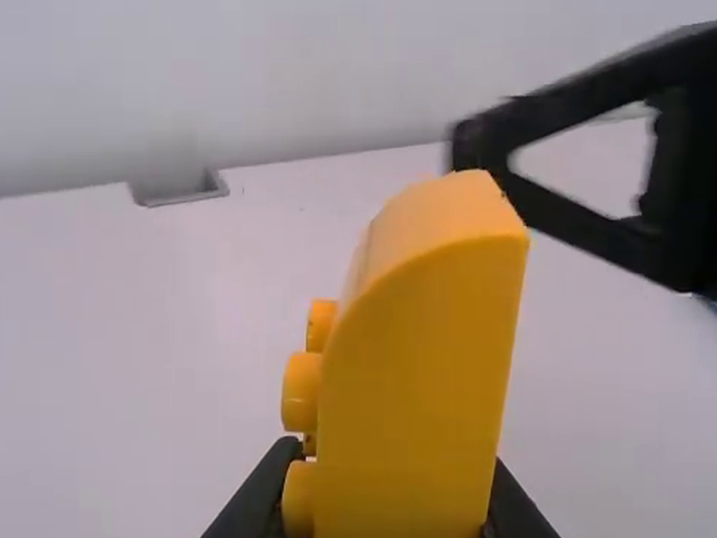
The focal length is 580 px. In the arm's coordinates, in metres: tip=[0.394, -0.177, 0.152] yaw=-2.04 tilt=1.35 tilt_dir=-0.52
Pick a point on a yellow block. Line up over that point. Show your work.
Yellow block: pixel (413, 399)
Where the gripper would land: (376, 464)
Gap right in the picture: about -0.005 m (measured in the arm's xy plane; from this camera angle, the point appears right of the landing spot)
Gap up in the picture: about -0.016 m (measured in the arm's xy plane; from this camera angle, the point appears above the landing spot)
Picture right, in the arm's axes = (cos(yaw), sin(yaw)) = (cos(-2.04), sin(-2.04)) = (-0.452, -0.892)
Picture up, in the arm's axes = (-sin(yaw), cos(yaw)) = (0.892, -0.452)
Move = gap right * picture right + gap up * picture up = -0.005 * (-0.452, -0.892) + (-0.016) * (0.892, -0.452) = (-0.012, 0.012) m
Goal = tip + move = (0.394, -0.177) + (-0.012, 0.012) = (0.382, -0.165) m
Length of the move = sqrt((-0.012)^2 + 0.012^2) = 0.017 m
Lined up to begin with (within 0.02 m)? 0.017 < 0.02, so yes
